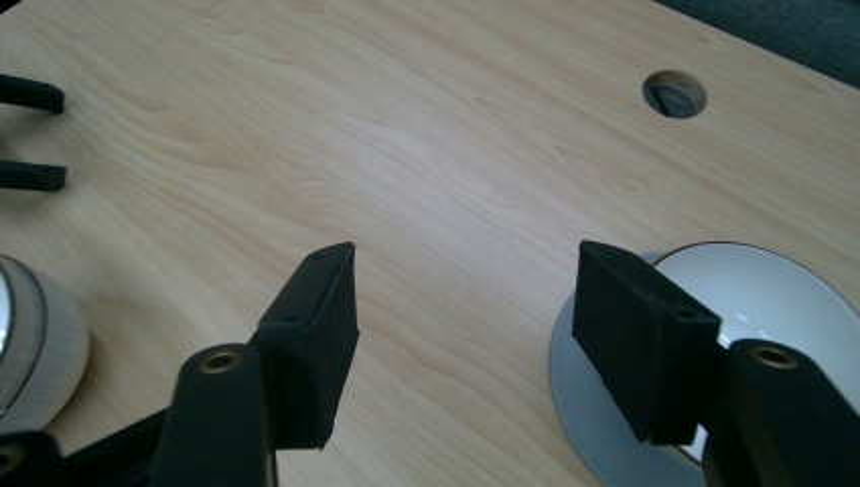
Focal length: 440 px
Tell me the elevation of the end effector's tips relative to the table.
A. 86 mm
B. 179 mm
B
